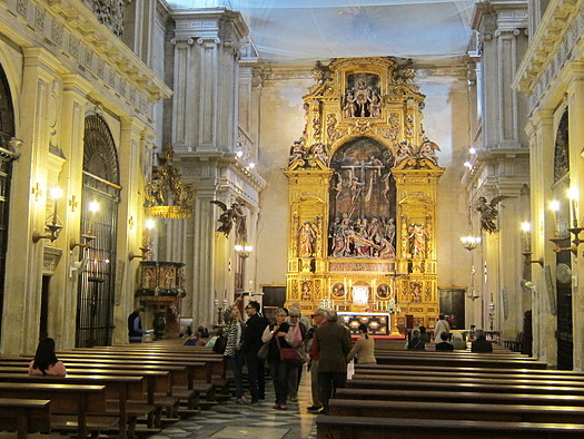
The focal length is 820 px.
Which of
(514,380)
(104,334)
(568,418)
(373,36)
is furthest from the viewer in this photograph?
(373,36)

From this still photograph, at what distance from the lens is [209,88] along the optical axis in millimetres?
27444

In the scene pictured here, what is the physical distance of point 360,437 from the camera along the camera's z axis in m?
5.81

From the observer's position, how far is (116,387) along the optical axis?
9442 millimetres

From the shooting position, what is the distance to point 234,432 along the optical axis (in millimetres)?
10283

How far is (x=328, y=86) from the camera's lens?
35.1 m

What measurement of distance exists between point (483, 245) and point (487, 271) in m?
1.55

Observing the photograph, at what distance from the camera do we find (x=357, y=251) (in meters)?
34.1

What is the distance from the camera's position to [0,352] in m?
13.0

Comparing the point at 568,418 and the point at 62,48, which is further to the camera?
the point at 62,48

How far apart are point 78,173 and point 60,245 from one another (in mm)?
1576

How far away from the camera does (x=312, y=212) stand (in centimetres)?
3452

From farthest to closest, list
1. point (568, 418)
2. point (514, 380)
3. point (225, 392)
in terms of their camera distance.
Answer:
point (225, 392)
point (514, 380)
point (568, 418)

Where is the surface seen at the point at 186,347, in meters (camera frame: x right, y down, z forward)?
(-2.05, 2.46, 15.90)

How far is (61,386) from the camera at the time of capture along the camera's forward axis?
300 inches

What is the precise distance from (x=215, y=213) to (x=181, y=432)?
56.3ft

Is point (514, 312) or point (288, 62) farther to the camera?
point (288, 62)

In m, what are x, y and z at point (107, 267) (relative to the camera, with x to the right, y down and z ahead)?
(-4.05, 1.06, 17.92)

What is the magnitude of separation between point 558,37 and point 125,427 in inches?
396

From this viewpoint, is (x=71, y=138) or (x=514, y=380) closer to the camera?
(x=514, y=380)

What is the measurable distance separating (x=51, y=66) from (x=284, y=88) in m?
22.5

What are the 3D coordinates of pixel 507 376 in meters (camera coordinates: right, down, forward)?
(2.77, 2.00, 10.60)

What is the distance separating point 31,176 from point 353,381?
7.11 m
